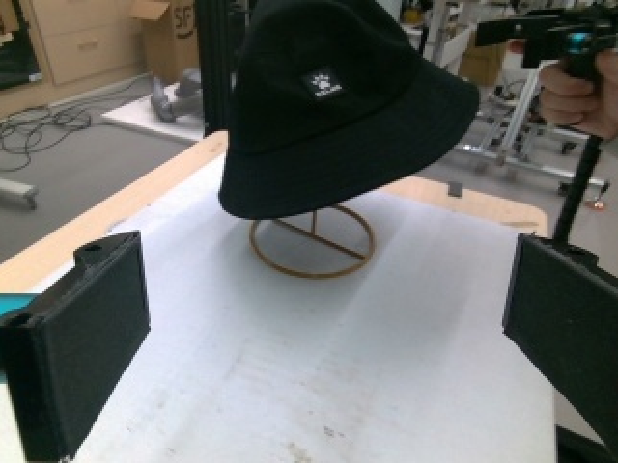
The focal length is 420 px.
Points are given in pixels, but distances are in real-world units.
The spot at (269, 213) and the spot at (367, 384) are 17 centimetres apart.
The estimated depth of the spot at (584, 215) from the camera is 183 centimetres.
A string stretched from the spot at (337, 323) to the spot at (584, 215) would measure 181 centimetres.
